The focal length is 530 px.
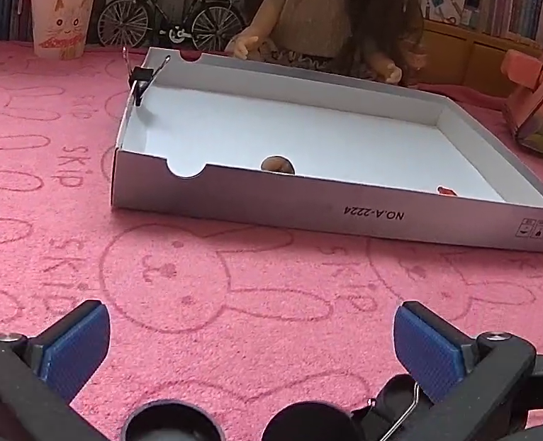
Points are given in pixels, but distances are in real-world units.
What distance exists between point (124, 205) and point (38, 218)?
0.158 feet

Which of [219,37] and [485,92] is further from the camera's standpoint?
[485,92]

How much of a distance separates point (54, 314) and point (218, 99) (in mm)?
296

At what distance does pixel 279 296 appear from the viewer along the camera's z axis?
25.3 cm

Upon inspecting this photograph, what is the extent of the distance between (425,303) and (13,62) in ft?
1.444

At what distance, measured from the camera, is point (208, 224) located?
0.293 m

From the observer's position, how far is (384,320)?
0.826 feet

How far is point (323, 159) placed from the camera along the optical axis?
0.401 meters

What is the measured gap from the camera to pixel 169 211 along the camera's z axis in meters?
0.288

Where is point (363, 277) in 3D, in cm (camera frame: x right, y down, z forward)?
(4.9, 3.1, 27.8)

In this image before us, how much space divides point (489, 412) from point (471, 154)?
42.4 cm

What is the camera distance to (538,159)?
1.745 ft

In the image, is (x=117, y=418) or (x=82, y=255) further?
(x=82, y=255)

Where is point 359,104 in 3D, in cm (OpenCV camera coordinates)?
(8.7, -11.3, 50.7)

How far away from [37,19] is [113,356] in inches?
16.11

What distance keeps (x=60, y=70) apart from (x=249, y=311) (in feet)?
1.152

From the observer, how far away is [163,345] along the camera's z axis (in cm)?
21.0

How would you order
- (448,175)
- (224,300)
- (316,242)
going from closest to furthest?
(224,300), (316,242), (448,175)

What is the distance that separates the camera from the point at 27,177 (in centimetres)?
29.3

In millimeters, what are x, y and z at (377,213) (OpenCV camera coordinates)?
(62, -4, 304)

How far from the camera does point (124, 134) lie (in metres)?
0.296

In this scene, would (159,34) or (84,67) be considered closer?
(84,67)

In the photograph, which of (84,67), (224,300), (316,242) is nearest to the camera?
(224,300)
